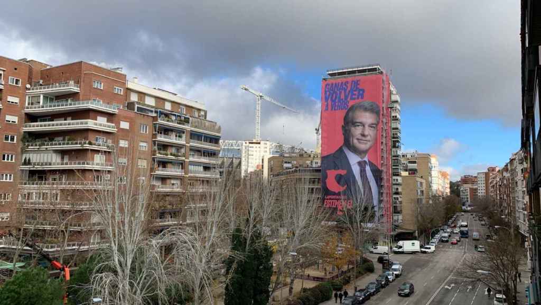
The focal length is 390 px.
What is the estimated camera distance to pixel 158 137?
53219 mm

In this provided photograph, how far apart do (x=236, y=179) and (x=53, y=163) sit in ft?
89.9

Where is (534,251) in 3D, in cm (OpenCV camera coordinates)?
(2200, 821, 3253)

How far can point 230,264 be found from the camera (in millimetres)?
27984

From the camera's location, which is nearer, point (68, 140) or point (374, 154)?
point (68, 140)

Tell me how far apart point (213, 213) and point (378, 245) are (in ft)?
175

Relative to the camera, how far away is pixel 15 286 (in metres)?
16.2

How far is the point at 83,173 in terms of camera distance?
4391 centimetres

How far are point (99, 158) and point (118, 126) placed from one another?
5048 mm

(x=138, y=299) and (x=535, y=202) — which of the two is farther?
(x=535, y=202)

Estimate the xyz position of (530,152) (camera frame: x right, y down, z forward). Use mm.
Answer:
(17651, 18, 26531)

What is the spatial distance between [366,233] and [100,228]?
3547 centimetres

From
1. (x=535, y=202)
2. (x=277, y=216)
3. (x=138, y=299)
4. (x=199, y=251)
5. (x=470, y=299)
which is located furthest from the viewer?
(x=277, y=216)

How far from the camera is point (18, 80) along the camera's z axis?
149ft

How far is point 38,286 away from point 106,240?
6.84 m

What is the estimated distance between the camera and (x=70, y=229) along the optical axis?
34.3 metres

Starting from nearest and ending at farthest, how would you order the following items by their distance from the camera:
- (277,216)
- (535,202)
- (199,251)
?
1. (199,251)
2. (535,202)
3. (277,216)

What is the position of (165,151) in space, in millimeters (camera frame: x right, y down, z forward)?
(-14675, -110, 54344)

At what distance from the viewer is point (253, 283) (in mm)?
27219

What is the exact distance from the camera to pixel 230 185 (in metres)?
35.1

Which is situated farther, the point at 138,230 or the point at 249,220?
the point at 249,220

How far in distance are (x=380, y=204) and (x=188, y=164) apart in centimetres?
3972

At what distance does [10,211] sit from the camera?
1331 inches
